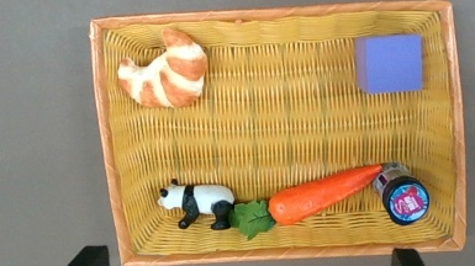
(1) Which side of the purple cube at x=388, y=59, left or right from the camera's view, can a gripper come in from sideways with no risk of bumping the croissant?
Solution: right
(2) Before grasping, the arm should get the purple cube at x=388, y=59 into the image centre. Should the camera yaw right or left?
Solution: right
